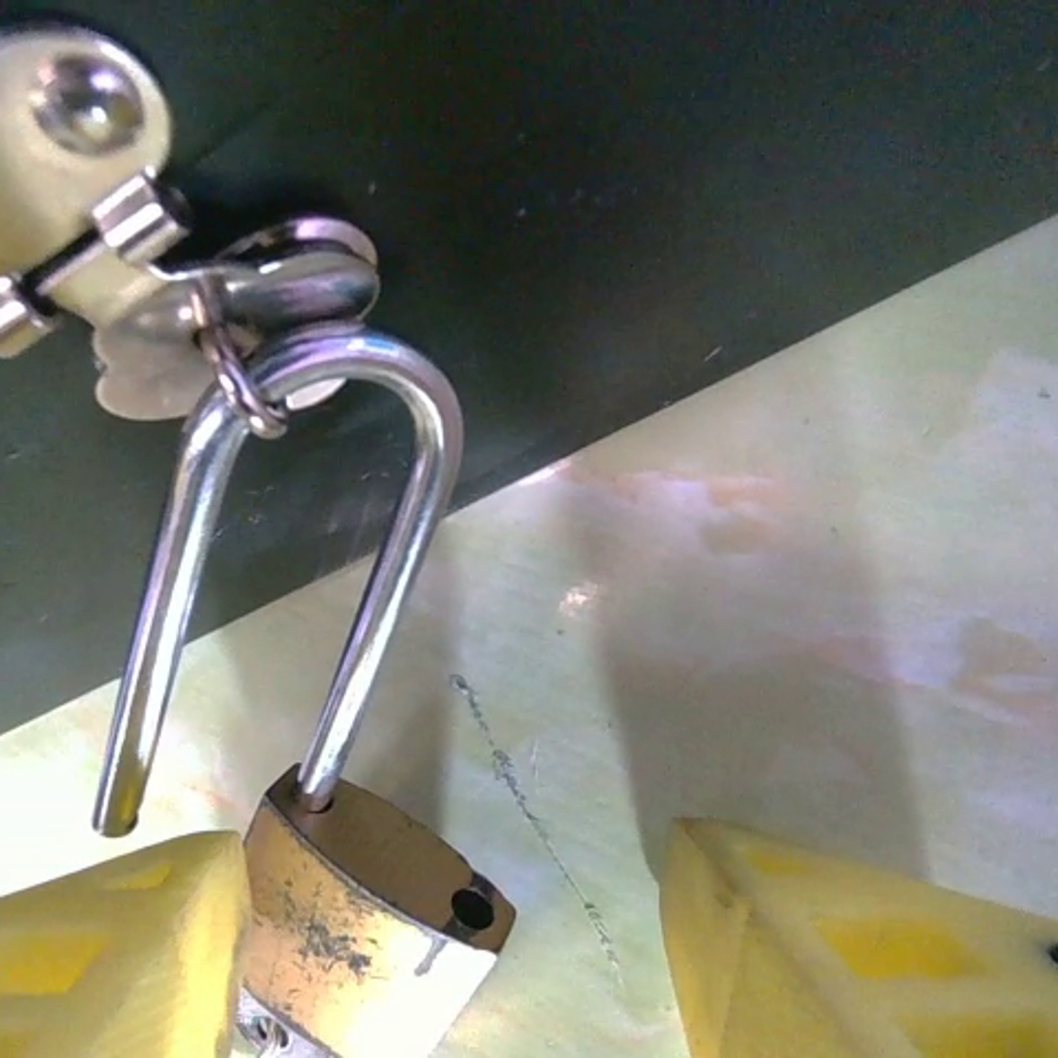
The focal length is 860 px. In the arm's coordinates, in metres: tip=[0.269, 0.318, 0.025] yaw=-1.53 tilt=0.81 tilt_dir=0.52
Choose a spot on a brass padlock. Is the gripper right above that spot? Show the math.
Brass padlock: at (358, 915)
Going straight down, the gripper lands at: (462, 865)
Gap right in the image ~ -0.008 m
Gap up in the image ~ -0.005 m
Image right, in the arm's axes = (cos(yaw), sin(yaw)) = (cos(-1.53), sin(-1.53)) = (0.041, -0.999)
Image up, in the arm's axes = (-sin(yaw), cos(yaw)) = (0.999, 0.041)
Move = gap right * image right + gap up * image up = -0.008 * (0.041, -0.999) + (-0.005) * (0.999, 0.041) = (-0.005, 0.008) m
Target = tip + move = (0.269, 0.318) + (-0.005, 0.008) = (0.264, 0.326) m
Distance to move = sqrt((-0.005)**2 + 0.008**2) = 0.009 m
Lined up (within 0.02 m)? 0.009 < 0.02, so yes
